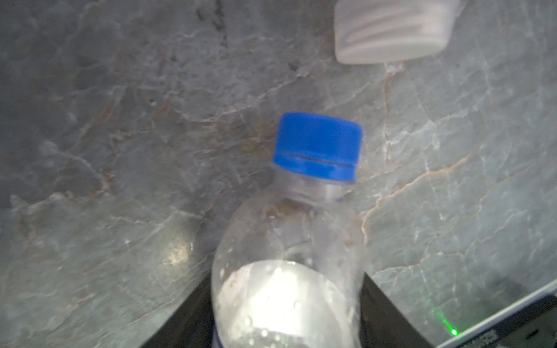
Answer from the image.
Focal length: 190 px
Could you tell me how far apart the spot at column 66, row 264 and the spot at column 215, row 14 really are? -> 0.121 metres.
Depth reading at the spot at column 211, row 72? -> 0.084 metres.
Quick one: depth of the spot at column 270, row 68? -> 0.088 metres.
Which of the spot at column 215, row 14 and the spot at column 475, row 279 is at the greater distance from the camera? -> The spot at column 475, row 279.
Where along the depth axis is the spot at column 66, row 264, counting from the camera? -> 0.087 metres.
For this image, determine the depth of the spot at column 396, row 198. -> 0.117 metres.
